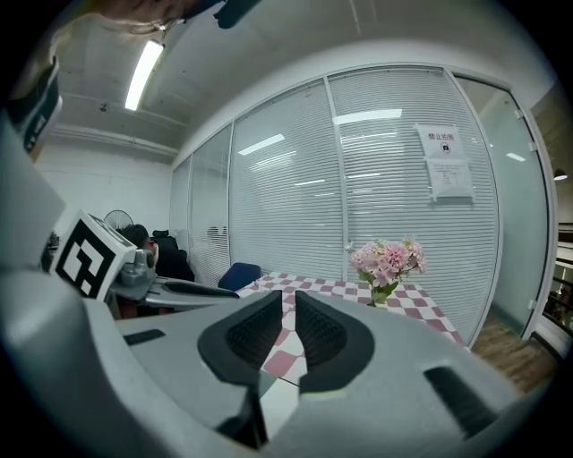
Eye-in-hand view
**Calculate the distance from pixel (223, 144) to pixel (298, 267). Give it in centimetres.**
roughly 165.8 cm

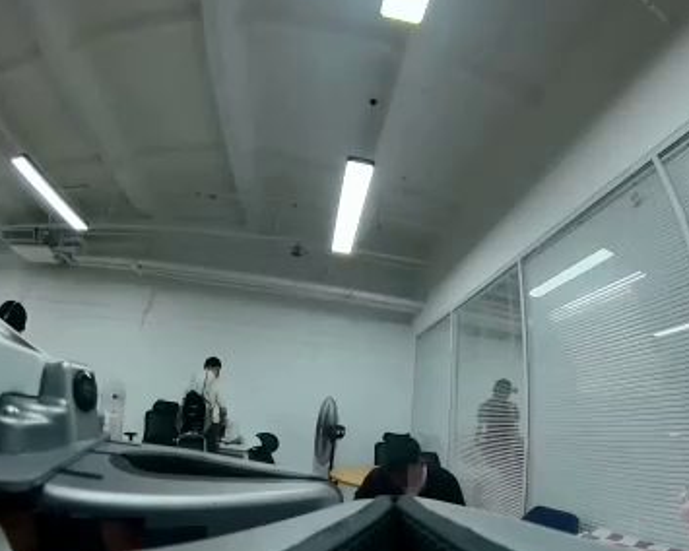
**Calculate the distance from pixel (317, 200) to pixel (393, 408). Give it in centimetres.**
roughly 287.6 cm

